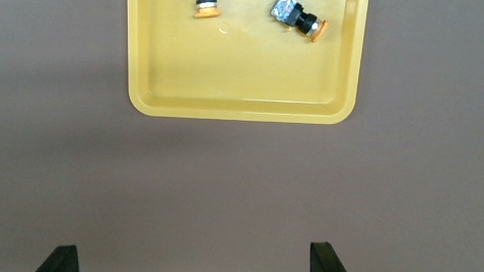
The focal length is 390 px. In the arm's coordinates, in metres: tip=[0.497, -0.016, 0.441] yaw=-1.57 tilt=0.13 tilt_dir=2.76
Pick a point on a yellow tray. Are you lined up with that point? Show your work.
Yellow tray: pixel (236, 65)
Going straight down, the gripper lands at: (224, 77)
Error right in the image: about 0.019 m
Error up in the image: about 0.019 m
Image right, in the arm's axes = (cos(yaw), sin(yaw)) = (cos(-1.57), sin(-1.57)) = (0.001, -1.000)
Image up, in the arm's axes = (-sin(yaw), cos(yaw)) = (1.000, 0.001)
Move = error right * image right + error up * image up = 0.019 * (0.001, -1.000) + 0.019 * (1.000, 0.001) = (0.019, -0.019) m
Goal = tip + move = (0.497, -0.016) + (0.019, -0.019) = (0.516, -0.035) m
Length of the move = sqrt(0.019^2 + (-0.019)^2) = 0.027 m
Lined up (within 0.02 m)? 0.027 >= 0.02, so no
